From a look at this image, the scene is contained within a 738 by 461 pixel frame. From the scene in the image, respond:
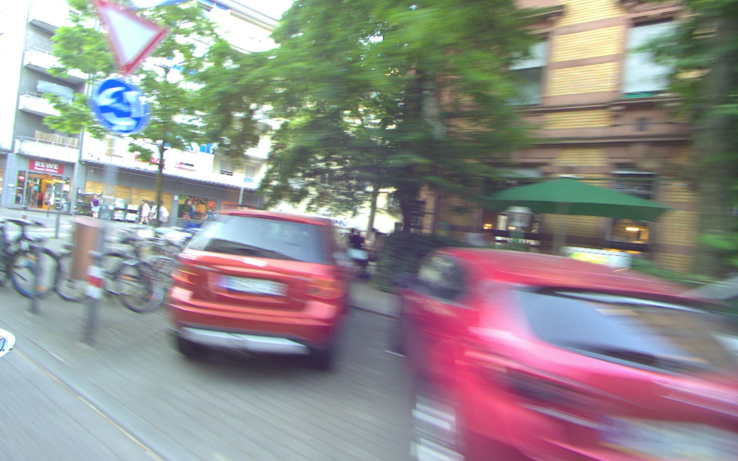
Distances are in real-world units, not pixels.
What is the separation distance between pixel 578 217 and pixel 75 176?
3058 centimetres

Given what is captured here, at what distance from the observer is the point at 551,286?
6.61 ft

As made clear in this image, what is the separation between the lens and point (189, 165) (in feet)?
112

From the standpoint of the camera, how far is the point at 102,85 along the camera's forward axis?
4090mm

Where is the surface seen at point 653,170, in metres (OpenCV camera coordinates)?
(5.10, -1.22, 6.83)

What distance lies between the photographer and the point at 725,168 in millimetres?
6457

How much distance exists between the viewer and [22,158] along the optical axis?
2482cm

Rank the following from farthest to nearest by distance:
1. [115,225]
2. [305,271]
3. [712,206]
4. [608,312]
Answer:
1. [115,225]
2. [712,206]
3. [305,271]
4. [608,312]

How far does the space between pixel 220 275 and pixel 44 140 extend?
29928 millimetres

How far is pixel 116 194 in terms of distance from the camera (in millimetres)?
26872

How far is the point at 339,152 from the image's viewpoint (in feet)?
23.2

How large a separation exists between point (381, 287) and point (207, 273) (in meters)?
5.48

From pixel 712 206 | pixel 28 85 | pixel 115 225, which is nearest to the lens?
pixel 712 206

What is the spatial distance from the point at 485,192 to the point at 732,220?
4.32 metres

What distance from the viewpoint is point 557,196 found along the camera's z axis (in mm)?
8000

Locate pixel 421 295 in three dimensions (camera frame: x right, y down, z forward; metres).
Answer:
(0.50, 0.51, 3.74)

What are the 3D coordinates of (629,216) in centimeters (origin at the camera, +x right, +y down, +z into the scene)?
(643, -58, 940)

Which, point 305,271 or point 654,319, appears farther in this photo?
point 305,271

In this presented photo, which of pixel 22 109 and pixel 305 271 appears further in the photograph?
pixel 22 109

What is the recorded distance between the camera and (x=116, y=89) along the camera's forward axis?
421 centimetres

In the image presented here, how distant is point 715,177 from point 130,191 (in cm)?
3117

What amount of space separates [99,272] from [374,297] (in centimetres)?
507

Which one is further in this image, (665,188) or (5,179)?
(5,179)
